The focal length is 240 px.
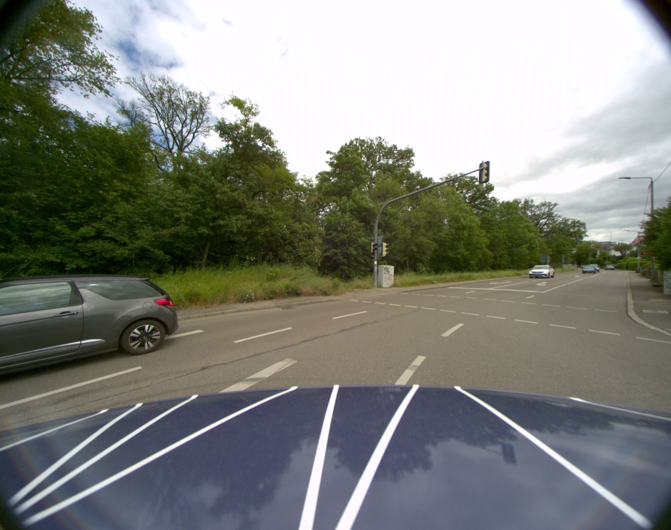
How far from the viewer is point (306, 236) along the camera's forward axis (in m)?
15.2

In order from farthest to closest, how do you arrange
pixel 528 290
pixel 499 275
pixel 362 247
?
pixel 499 275 → pixel 362 247 → pixel 528 290

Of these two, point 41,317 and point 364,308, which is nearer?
point 41,317

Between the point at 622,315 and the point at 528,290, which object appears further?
the point at 528,290

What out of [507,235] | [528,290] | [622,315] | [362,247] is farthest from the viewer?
[507,235]

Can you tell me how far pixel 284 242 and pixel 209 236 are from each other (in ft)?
14.2

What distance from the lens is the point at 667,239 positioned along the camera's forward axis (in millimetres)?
12287

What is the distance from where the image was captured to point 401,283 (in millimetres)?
16957

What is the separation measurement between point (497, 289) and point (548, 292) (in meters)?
2.59

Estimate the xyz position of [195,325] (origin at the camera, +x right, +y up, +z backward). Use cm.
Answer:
(-417, -171, -694)

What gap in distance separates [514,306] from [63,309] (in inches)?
511

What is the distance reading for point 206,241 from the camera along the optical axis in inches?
489

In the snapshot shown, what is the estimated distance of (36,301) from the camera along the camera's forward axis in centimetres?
363

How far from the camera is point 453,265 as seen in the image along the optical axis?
35599mm

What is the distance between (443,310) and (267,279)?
806 centimetres

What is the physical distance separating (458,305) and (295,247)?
9.68 meters

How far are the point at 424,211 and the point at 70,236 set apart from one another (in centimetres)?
2679

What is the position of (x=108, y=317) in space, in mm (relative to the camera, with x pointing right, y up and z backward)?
(-3742, -813, -3854)

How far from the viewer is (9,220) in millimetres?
8181

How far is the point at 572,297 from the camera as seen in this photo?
12.3 metres

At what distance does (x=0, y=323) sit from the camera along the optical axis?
10.8ft

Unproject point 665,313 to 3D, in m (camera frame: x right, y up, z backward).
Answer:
(10.93, -1.52, -7.84)

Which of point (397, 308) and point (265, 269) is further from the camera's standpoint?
point (265, 269)
